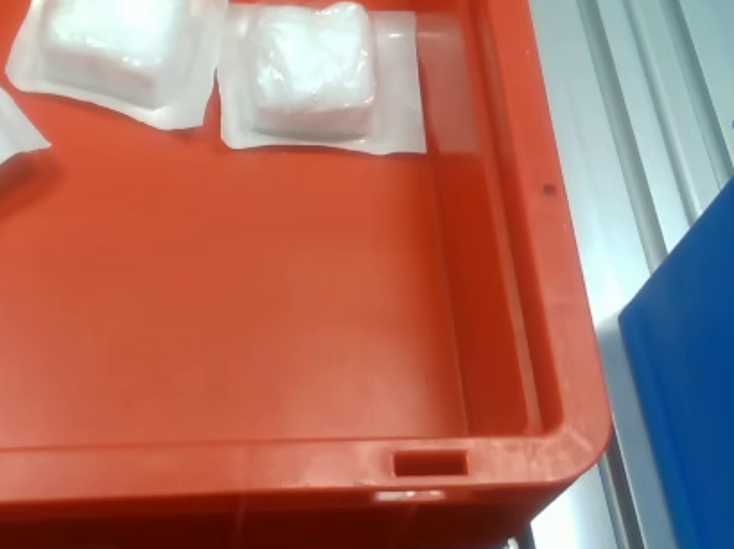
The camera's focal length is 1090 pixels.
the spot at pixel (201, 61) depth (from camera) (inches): 17.6
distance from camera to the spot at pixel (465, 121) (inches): 16.2
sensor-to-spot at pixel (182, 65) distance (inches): 17.3
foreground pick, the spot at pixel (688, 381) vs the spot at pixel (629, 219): spot at pixel (688, 381)
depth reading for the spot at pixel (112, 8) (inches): 16.8
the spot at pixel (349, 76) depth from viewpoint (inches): 17.2
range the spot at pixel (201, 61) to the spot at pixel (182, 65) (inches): 0.4
